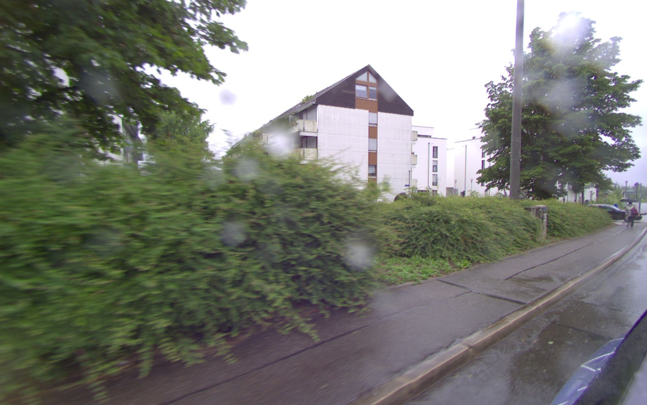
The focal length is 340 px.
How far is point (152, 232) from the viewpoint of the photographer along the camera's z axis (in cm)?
284

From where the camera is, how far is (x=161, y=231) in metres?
2.90

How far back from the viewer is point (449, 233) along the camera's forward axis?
722 cm

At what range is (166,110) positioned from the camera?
20.6 ft

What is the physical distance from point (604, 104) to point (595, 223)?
11.6 meters

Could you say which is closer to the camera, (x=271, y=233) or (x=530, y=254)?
(x=271, y=233)

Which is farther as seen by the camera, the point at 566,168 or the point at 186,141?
the point at 186,141

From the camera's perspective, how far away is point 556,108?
887 inches

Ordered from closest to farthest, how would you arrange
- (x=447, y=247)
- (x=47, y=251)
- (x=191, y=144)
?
1. (x=47, y=251)
2. (x=447, y=247)
3. (x=191, y=144)

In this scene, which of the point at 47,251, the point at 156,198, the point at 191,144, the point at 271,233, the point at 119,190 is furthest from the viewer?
the point at 191,144

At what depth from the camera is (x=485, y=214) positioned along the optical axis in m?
8.71

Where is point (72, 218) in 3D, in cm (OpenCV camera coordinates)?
(-181, 11, 243)

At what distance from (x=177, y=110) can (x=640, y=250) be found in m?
13.8

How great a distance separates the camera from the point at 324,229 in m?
4.06

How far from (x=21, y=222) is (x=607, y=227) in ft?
75.5

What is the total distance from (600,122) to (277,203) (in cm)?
2467

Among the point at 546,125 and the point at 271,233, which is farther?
the point at 546,125

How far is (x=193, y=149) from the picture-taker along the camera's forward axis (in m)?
51.6

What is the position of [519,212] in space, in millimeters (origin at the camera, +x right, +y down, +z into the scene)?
(5526, 279, 9715)

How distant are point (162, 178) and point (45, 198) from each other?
1.02 metres

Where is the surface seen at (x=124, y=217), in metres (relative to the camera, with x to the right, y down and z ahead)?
(-1.65, 0.12, 2.80)

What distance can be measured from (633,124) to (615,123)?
51.4 inches

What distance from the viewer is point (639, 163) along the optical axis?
23.3 meters
